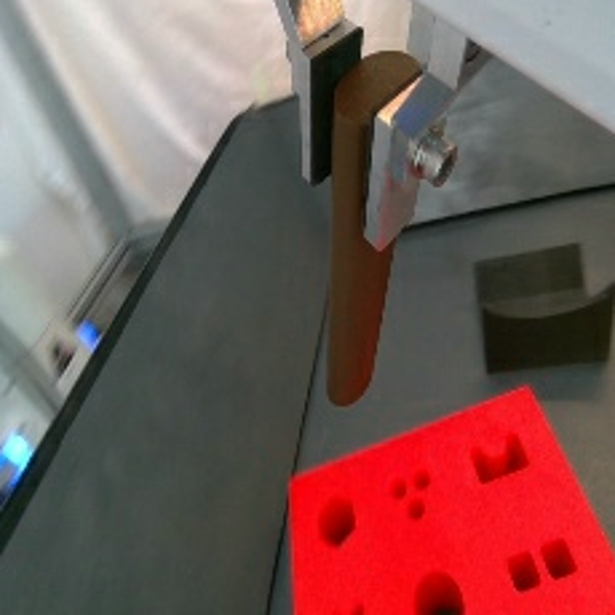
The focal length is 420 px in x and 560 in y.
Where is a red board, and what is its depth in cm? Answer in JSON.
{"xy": [477, 512], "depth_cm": 32.5}
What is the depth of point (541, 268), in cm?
49.0
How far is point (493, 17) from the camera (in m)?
0.07
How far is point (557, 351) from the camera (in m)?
0.43
